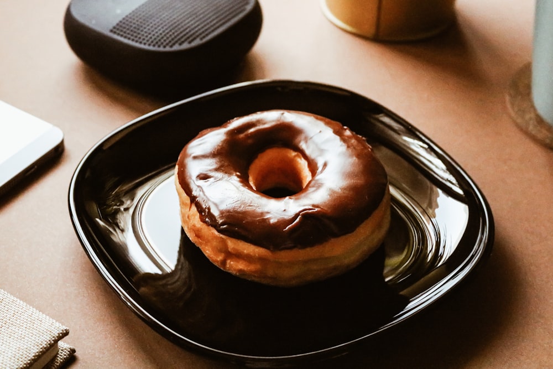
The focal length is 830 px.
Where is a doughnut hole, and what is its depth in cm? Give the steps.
Location: (279, 172)
Opposite edges: (248, 173), (310, 171)
Size in the image = √((310 - 248)² + (173 - 171)²) = 62 px
Actual size ≈ 2.8 cm
Distance from the camera = focal length · actual size / size in the image = 830 · 2.8 / 62 = 37.5 cm
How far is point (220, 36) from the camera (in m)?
0.440
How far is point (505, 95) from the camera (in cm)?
46.8
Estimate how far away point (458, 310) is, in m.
0.348
